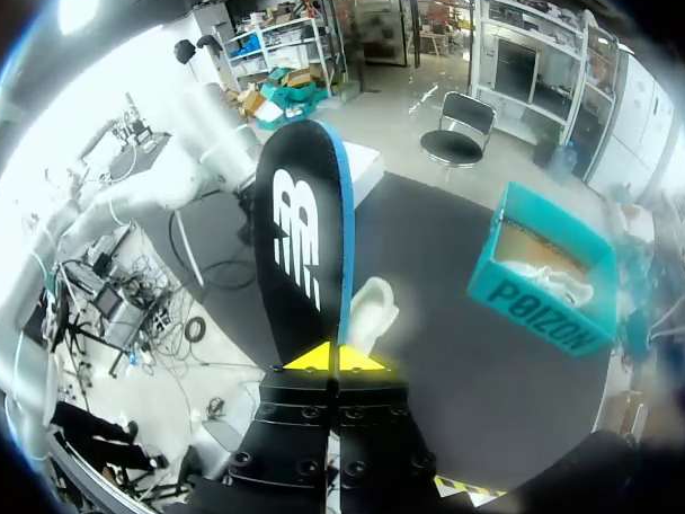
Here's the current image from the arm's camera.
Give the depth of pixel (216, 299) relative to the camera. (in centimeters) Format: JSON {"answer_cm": 60.3}
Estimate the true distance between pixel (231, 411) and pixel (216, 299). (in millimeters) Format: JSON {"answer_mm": 945}
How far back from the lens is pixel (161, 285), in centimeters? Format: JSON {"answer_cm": 151.8}
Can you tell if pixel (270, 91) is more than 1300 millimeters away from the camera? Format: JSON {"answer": true}
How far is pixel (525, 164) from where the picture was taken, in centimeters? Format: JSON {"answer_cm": 179.2}
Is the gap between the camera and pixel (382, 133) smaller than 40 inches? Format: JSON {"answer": false}
